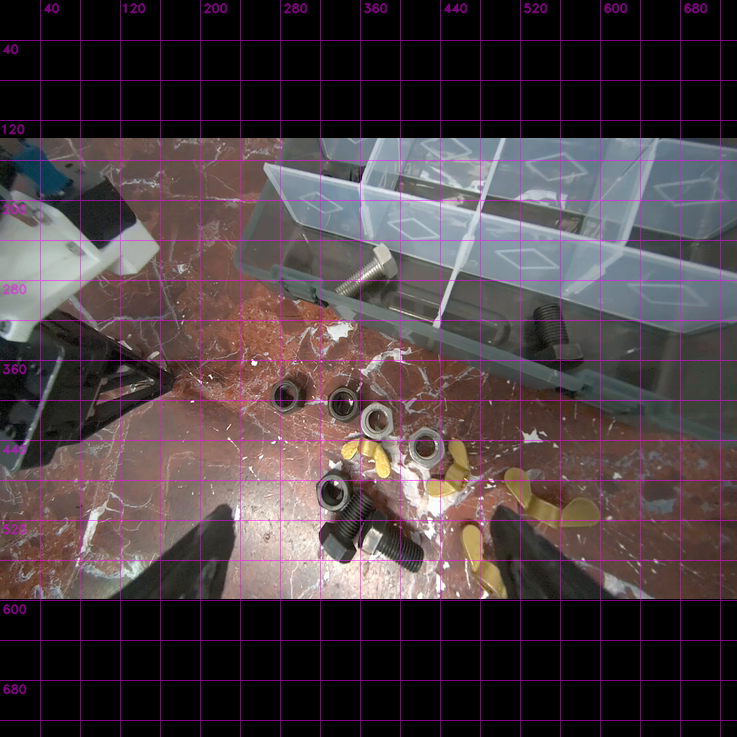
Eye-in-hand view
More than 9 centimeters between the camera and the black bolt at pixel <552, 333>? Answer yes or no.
Yes.
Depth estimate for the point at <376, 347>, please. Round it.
Approx. 21 centimeters.
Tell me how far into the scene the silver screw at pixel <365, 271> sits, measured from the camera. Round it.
Approx. 20 centimeters.
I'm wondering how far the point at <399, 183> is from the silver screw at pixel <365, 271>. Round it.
Approx. 9 centimeters.
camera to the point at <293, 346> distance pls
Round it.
Approx. 22 centimeters.
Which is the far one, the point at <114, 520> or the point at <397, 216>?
The point at <114, 520>.
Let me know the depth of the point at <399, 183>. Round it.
Approx. 22 centimeters.
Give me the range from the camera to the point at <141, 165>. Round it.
Approx. 29 centimeters.
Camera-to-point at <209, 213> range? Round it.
Approx. 26 centimeters.
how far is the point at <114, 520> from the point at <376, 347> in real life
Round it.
Approx. 26 centimeters.
